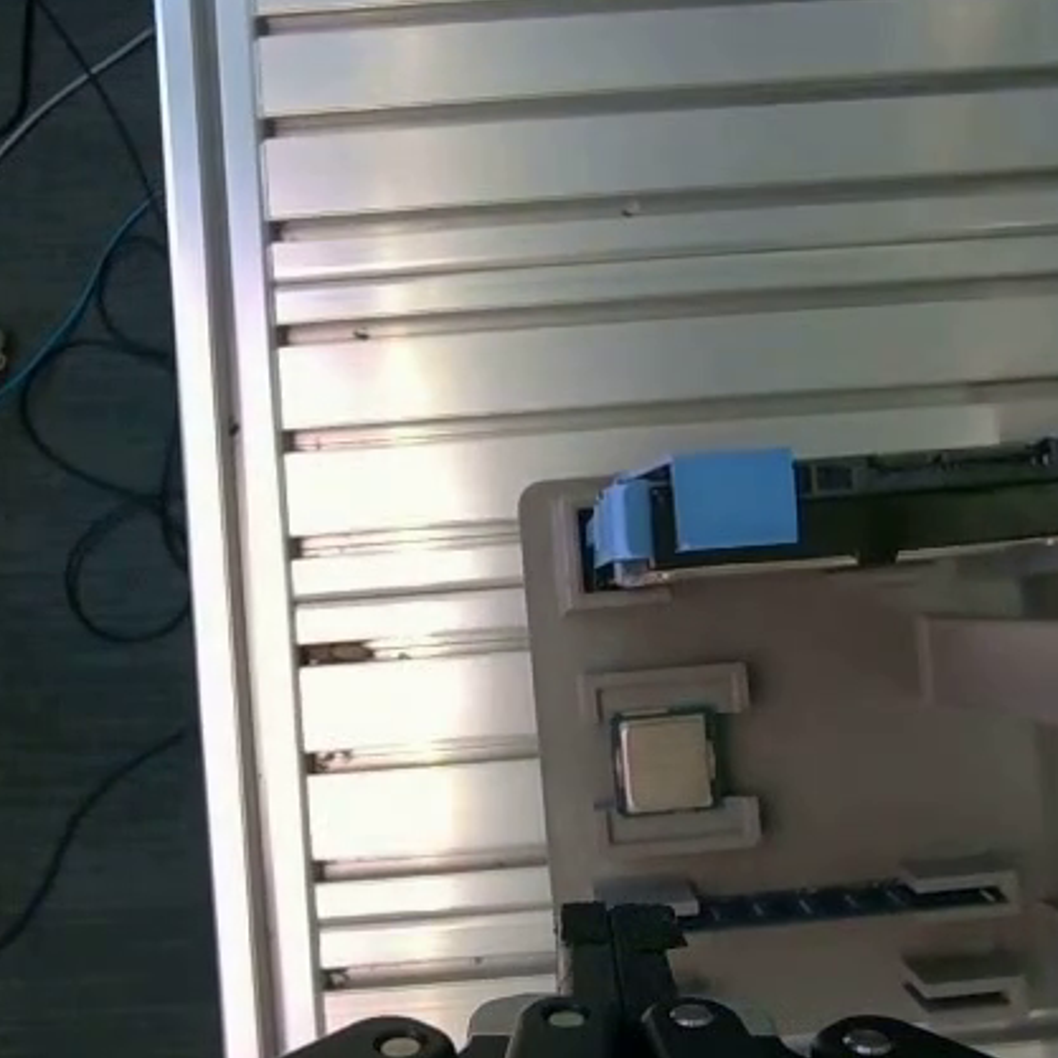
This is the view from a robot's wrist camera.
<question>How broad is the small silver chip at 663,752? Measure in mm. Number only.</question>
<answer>34</answer>
